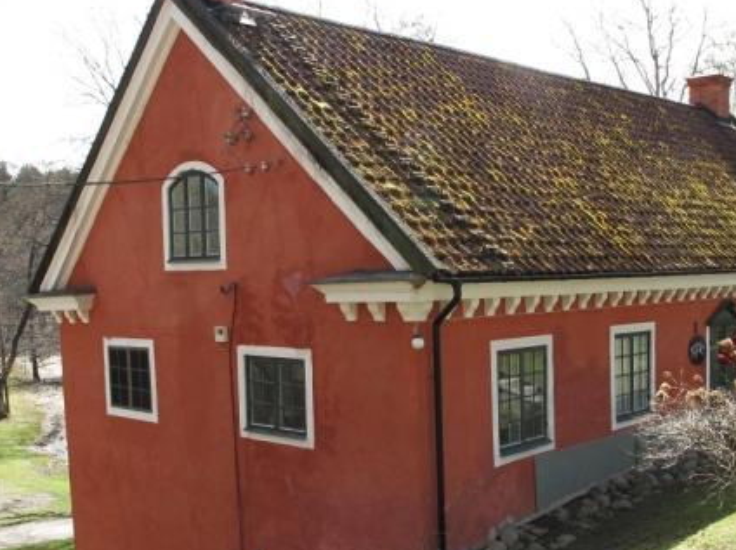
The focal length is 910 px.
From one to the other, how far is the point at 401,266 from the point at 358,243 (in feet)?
2.87

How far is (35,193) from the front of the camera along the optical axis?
4208 centimetres

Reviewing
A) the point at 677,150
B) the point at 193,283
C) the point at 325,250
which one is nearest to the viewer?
the point at 325,250

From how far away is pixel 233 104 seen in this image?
12754 millimetres

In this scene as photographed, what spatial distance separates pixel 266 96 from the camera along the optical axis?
11983mm

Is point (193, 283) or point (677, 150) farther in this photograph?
point (677, 150)

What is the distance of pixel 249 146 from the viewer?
41.1 feet

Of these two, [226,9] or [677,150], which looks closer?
[226,9]

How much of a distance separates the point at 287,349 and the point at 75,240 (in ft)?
18.8

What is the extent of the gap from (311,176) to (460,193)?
2043mm

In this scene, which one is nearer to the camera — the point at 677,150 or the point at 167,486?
the point at 167,486

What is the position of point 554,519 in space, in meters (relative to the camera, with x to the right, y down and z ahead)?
(2.59, 3.39, 12.35)

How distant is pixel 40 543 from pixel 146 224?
16.8 m

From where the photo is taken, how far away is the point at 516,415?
12045 mm

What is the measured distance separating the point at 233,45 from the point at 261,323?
12.2ft

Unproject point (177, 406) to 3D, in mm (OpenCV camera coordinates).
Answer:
(-2905, 2024, 13978)

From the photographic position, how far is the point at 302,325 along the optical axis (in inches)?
468

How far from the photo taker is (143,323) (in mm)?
14596

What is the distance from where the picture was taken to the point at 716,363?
1576 cm

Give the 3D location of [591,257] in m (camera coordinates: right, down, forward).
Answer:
(3.10, -0.24, 12.54)

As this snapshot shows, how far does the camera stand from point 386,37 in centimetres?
1572

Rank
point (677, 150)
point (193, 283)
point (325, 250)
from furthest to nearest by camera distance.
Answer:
point (677, 150), point (193, 283), point (325, 250)

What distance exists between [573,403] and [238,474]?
16.1 feet
